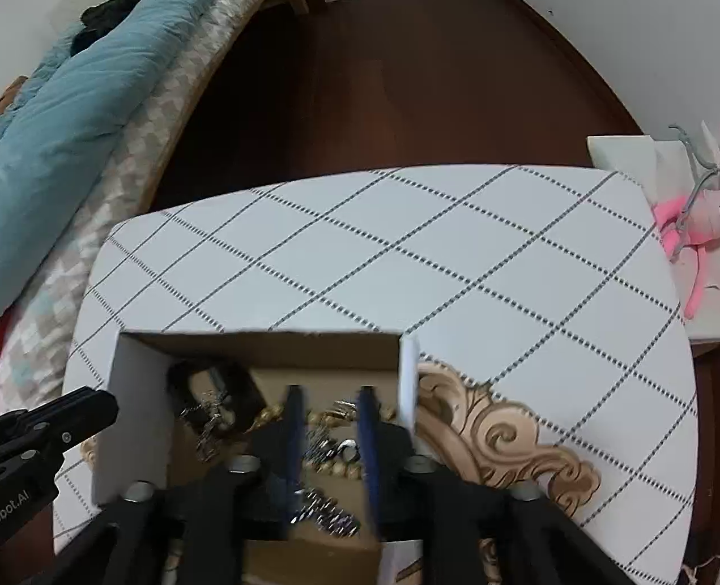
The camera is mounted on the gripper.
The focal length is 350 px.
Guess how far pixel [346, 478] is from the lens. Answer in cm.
18.5

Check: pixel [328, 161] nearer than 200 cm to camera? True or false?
True

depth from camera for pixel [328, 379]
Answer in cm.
21.2

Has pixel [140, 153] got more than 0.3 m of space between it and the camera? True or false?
True

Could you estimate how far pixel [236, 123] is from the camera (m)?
1.085

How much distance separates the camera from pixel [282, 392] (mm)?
215

